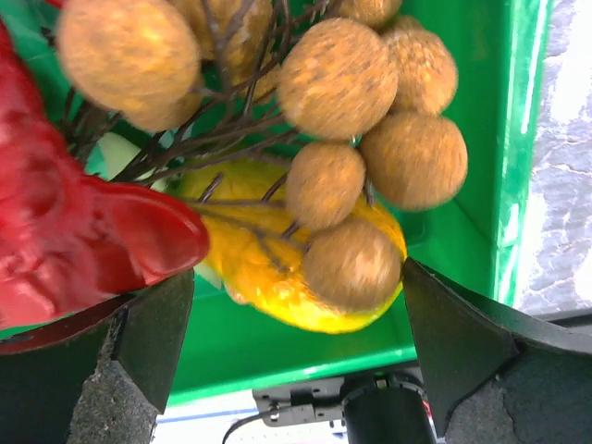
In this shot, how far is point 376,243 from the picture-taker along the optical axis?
0.108 metres

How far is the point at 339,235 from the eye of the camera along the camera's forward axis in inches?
4.25

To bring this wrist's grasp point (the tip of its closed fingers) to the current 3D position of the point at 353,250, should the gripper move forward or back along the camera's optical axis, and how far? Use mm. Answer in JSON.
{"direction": "back", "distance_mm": 43}

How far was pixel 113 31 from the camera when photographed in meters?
0.075

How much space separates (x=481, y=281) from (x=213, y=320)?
140 mm

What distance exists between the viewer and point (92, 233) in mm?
95

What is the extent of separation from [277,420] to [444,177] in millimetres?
289

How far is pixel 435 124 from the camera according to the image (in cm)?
9.7

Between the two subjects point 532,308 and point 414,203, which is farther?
point 532,308

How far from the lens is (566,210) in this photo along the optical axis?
0.203 metres

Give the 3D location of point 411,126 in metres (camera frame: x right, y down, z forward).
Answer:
(0.029, -0.026, 0.097)

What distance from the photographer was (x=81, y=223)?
94 mm

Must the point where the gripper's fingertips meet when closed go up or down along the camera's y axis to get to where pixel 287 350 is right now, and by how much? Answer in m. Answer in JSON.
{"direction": "down", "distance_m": 0.044}

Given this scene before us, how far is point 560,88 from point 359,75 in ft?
0.432

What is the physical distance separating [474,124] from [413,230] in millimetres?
94

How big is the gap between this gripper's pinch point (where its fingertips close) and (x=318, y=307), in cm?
2.4

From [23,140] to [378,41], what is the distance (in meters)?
0.089

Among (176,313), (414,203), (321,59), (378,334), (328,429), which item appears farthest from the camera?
(328,429)

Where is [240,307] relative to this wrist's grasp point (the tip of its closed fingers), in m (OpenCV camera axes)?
(-0.033, 0.029, 0.058)

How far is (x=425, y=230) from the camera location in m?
0.200

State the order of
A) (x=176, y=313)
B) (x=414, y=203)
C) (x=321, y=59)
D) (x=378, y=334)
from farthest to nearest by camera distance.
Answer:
(x=378, y=334)
(x=176, y=313)
(x=414, y=203)
(x=321, y=59)

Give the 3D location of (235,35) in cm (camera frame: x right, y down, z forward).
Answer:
(-1.9, -5.3, 10.2)

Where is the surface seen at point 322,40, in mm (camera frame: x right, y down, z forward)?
(5, -42, 83)

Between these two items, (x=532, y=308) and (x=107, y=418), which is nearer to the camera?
(x=107, y=418)

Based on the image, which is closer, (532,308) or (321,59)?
(321,59)

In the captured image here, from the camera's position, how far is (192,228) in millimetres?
98

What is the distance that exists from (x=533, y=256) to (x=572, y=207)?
1.47 inches
